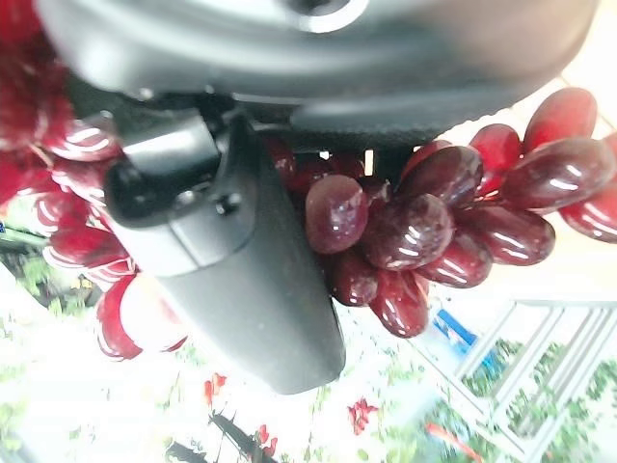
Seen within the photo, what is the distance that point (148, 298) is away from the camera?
0.099m

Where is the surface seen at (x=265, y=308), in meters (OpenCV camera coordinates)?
(-0.010, 0.016, 0.071)

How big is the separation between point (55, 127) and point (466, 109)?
10.6 centimetres

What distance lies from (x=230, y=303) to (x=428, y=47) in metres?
0.062

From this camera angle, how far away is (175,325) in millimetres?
99

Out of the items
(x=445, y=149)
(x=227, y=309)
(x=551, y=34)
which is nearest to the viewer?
(x=551, y=34)

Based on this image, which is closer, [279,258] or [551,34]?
[551,34]

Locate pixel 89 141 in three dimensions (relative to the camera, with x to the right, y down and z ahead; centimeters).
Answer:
(-6.4, -2.9, 8.6)

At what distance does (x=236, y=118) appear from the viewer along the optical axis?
0.061 meters

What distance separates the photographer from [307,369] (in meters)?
0.087

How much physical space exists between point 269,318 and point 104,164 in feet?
0.260

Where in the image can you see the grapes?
(425, 221)

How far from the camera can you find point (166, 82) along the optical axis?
0.166 feet

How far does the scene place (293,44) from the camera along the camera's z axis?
4.6 cm

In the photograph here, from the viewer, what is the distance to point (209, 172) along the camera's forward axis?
2.31 inches

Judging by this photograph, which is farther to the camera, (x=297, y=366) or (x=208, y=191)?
(x=297, y=366)

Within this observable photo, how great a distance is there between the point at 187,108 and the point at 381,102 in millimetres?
37

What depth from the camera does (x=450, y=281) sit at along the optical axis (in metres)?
0.098
